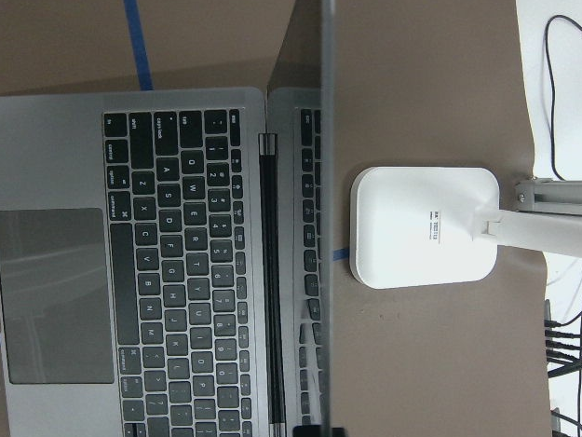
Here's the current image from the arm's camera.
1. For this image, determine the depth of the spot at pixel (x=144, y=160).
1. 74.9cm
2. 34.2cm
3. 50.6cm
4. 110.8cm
2. 34.2cm
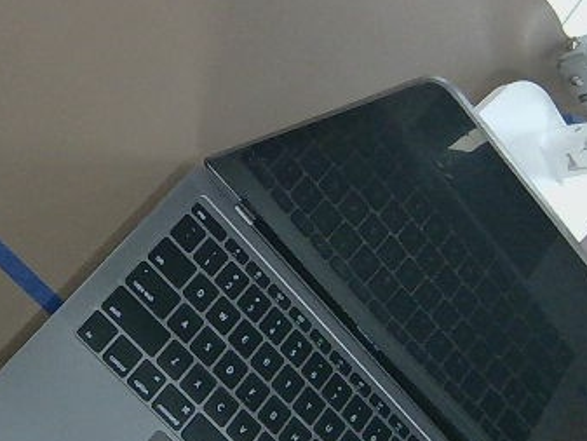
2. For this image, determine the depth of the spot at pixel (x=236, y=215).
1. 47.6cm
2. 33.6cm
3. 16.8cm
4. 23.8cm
1. 47.6cm
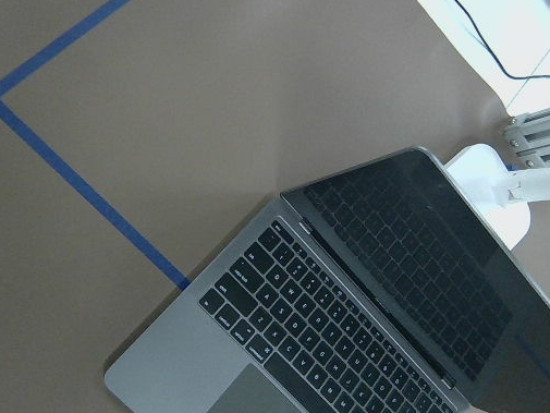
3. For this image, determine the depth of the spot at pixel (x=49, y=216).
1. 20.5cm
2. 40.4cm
2. 40.4cm
